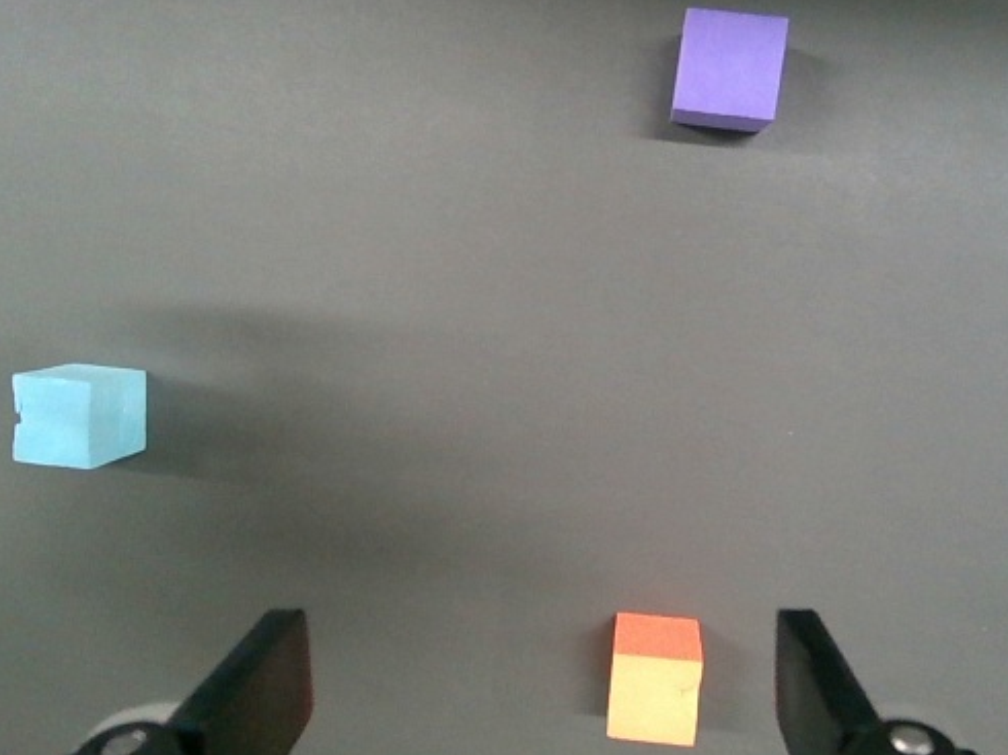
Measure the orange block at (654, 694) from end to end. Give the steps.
Actual size ≈ 8.4 cm
Endpoints: (650, 741), (661, 616)
Size in the image = √((661 - 650)² + (741 - 616)²) = 125 px
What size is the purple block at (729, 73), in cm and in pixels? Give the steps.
Actual size ≈ 6.8 cm
Endpoints: (721, 128), (738, 12)
Size in the image = √((738 - 721)² + (128 - 12)²) = 117 px
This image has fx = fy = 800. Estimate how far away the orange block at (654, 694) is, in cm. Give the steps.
Depth = focal length × actual size / size in the image = 800 × 8.4 / 125 = 53.8 cm
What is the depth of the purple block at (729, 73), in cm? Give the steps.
Depth = focal length × actual size / size in the image = 800 × 6.8 / 117 = 46.5 cm
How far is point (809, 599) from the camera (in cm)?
58.0
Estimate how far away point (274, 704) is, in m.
0.138
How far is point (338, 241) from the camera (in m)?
0.572
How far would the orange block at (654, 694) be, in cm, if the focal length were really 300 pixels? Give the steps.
Depth = focal length × actual size / size in the image = 300 × 8.4 / 125 = 20.2 cm
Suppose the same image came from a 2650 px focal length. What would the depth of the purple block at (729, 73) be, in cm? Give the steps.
Depth = focal length × actual size / size in the image = 2650 × 6.8 / 117 = 154.0 cm
